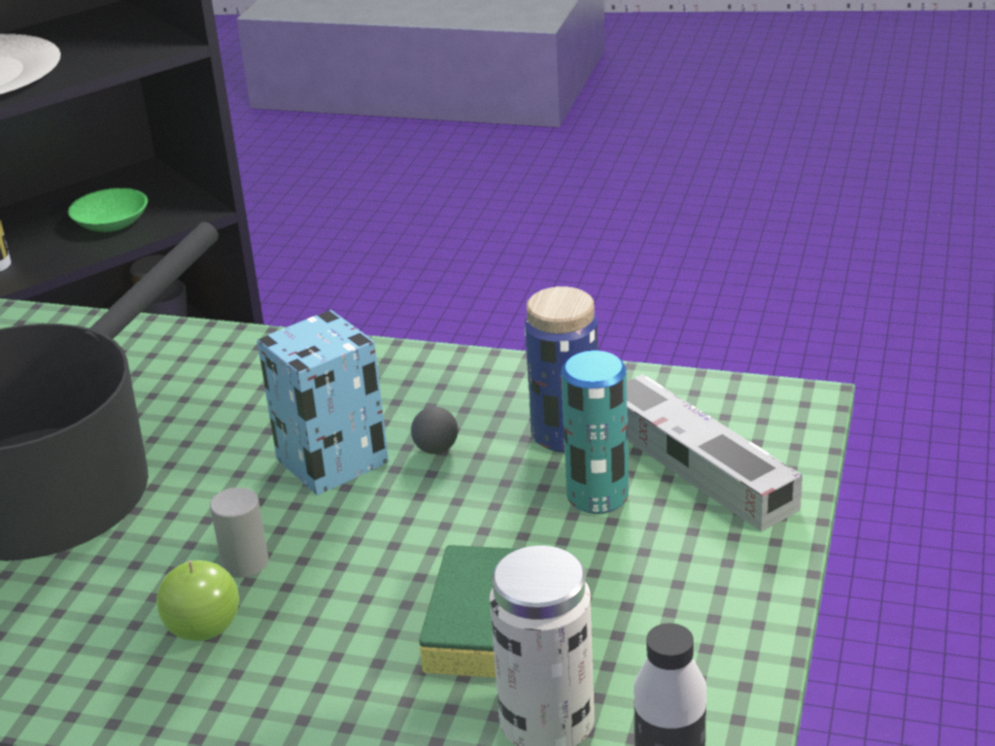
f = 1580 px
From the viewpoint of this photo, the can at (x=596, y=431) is 1.3m away.
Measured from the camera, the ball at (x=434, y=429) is 1.4m away.
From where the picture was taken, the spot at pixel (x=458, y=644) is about 1.2m away.
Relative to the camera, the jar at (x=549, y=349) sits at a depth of 1.4m.
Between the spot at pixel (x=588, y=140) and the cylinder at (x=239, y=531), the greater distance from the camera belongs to the spot at pixel (x=588, y=140).
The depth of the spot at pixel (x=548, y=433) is 1.4m.
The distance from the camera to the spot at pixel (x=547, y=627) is 1.0m.
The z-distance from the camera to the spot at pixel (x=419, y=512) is 1.4m.
